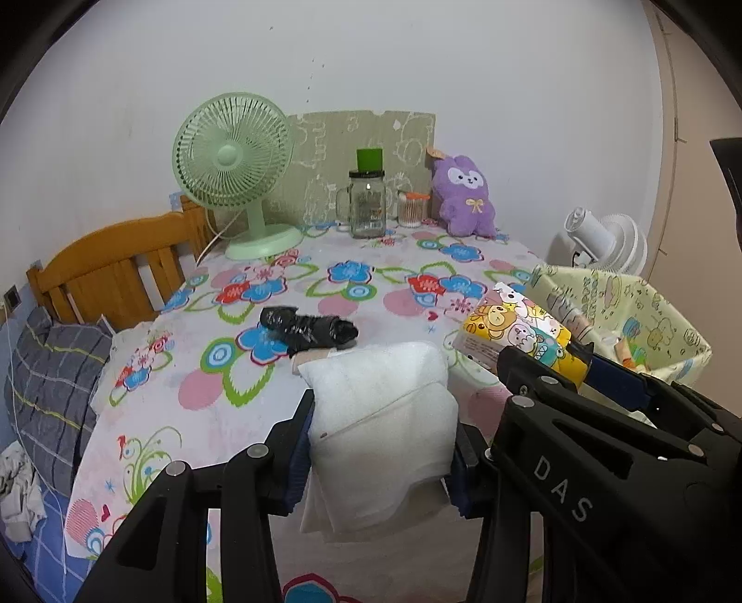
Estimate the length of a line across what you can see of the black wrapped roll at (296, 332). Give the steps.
True span ≈ 10.5 cm
Opposite edges: (260, 325), (354, 345)
Span in pixels = sqrt((354 - 260)^2 + (345 - 325)^2) = 96 px
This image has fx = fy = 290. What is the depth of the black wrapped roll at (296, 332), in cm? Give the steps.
Depth = focal length * true span / span in pixels = 290 * 10.5 / 96 = 31.7 cm
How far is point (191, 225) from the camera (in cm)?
57.5
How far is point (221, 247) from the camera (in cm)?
59.7
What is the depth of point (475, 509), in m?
0.06
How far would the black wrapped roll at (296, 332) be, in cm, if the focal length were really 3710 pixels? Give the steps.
Depth = focal length * true span / span in pixels = 3710 * 10.5 / 96 = 405.8 cm
